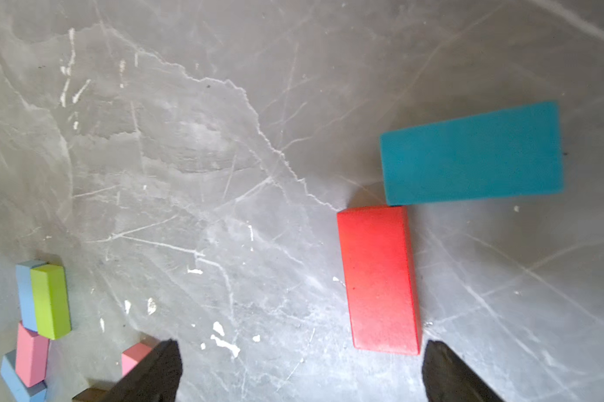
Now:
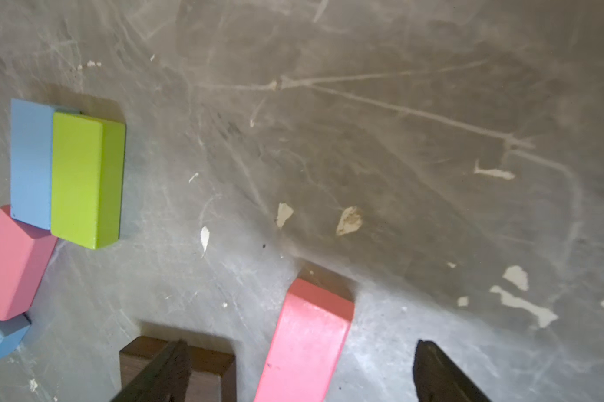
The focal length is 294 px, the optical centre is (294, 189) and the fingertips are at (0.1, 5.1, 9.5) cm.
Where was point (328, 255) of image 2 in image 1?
[148, 327]
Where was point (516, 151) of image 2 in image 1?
[199, 258]
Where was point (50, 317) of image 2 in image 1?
[53, 382]
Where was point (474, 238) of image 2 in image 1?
[197, 308]
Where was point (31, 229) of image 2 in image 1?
[31, 332]
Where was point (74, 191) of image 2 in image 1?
[42, 308]
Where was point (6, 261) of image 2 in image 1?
[25, 352]
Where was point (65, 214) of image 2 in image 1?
[40, 322]
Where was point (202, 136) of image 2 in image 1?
[91, 268]
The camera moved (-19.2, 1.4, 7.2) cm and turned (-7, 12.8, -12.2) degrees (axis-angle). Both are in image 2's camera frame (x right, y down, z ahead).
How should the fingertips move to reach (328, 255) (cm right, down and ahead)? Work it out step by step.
Match in image 1: (148, 327)
Lens distortion: small
Corrected for the turn = (148, 327) rotated by (7, -12.8, 12.2) degrees = (37, 259)
Parallax in x = 37 - 328 = -291 px
Pixels from centre = 37 - 294 = -257 px
Depth = (focal length × move right - pixels from centre × move ahead) / parallax = (294 × (-19.2) - (-257) × 7.2) / (-291) = (-5644.8 - (-1850.4)) / (-291) = -3794.4 / (-291) = 13.0 cm
Right of the camera ≈ 1.5 cm
Down from the camera ≈ 2.7 cm
From the fingertips = (right, down, depth) - fingertips = (1.5, 2.7, 13.0) - (0.1, 5.1, 9.5) = (1.4, -2.4, 3.5) cm
Would the fingertips close on that exact spot? no
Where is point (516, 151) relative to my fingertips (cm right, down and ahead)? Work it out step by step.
Match in image 1: (199, 258)
Lens distortion: small
Corrected for the turn = (199, 258) rotated by (7, -12.8, 12.2) degrees = (112, 196)
Parallax in x = 112 - 516 = -404 px
Pixels from centre = 112 - 294 = -182 px
Depth = (focal length × move right - pixels from centre × move ahead) / parallax = (294 × (-19.2) - (-182) × 7.2) / (-404) = (-5644.8 - (-1310.4)) / (-404) = -4334.4 / (-404) = 10.7 cm
Right of the camera = (x - centre x) × depth / focal length = (516 - 294) × 10.7 / 294 = 8.1 cm
Down from the camera = (y - centre y) × depth / focal length = (151 - 189) × 10.7 / 294 = -1.4 cm
From the fingertips = (right, down, depth) - fingertips = (8.1, -1.4, 10.7) - (0.1, 5.1, 9.5) = (8.0, -6.5, 1.2) cm
Would the fingertips close on that exact spot? no
